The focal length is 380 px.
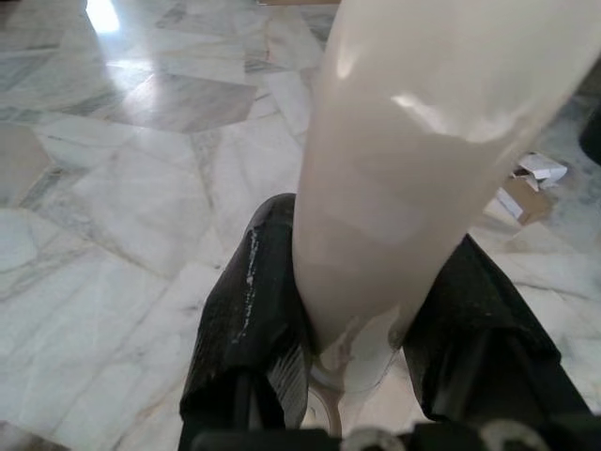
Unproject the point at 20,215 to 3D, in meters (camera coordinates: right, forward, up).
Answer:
(-0.723, 0.972, 0.007)

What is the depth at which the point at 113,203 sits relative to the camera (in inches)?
39.33

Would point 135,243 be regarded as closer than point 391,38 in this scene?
No

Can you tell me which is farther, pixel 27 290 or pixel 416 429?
pixel 27 290

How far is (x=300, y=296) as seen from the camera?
61mm

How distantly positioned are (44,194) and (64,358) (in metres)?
0.468

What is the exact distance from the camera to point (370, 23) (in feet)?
0.211

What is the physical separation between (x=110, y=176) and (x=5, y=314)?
1.368ft

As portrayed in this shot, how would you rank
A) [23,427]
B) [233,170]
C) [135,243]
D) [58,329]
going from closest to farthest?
[23,427] → [58,329] → [135,243] → [233,170]

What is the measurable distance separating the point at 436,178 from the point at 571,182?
1.258 meters

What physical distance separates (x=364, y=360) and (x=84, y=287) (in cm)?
94.8

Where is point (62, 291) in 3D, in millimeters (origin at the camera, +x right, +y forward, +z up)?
(-542, 856, -166)

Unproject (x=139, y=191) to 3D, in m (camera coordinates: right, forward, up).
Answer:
(-0.439, 1.025, 0.074)

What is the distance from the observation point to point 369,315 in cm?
6.1

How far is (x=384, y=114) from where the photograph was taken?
0.066 m

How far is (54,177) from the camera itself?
105.4cm

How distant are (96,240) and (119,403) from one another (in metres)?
0.396

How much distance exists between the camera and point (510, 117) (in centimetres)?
6.3

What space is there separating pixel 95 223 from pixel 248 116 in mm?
564

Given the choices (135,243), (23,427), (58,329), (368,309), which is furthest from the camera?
(135,243)

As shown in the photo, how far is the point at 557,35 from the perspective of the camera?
0.189 ft

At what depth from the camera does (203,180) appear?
105.4 centimetres

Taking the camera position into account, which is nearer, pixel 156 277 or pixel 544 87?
pixel 544 87
